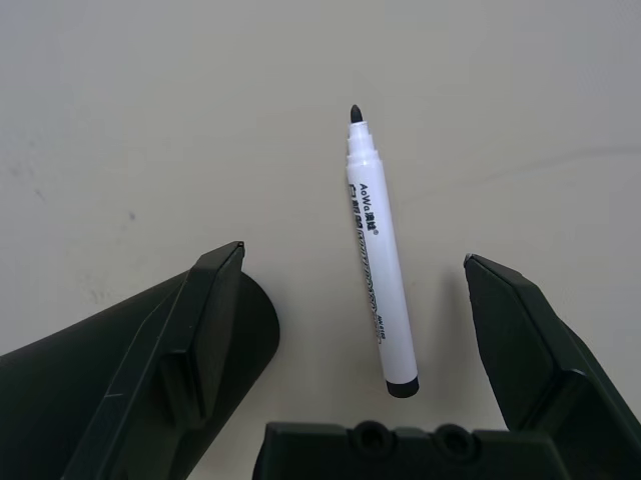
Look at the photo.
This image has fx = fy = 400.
Depth ordering question: the white marker at (381, 291) in front of the spot at pixel (62, 409) relative to the camera?
No
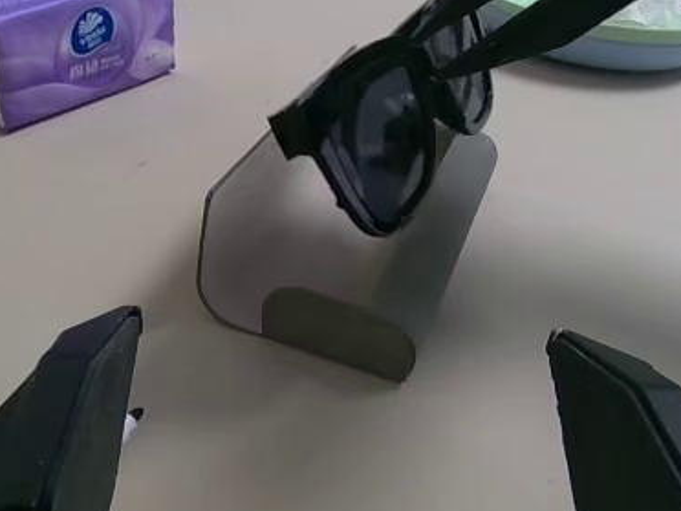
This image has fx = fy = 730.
Depth ordering question: the spot at pixel (310, 323) in front of the spot at pixel (30, 114) relative to the camera?
Yes
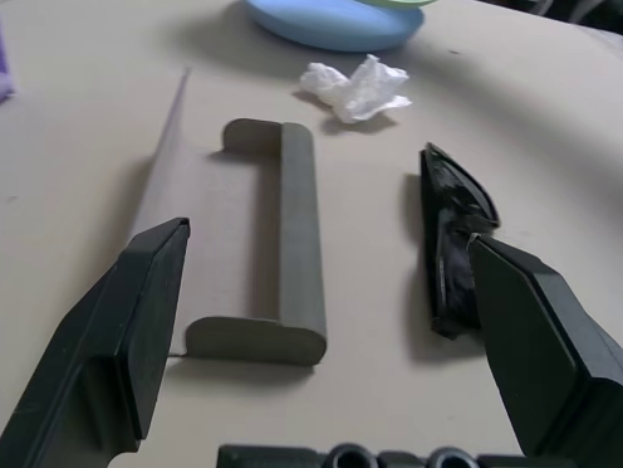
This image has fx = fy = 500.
Depth ordering question: the round blue plate at (325, 13) in front of the spot at pixel (440, 122) relative to the camera?
No
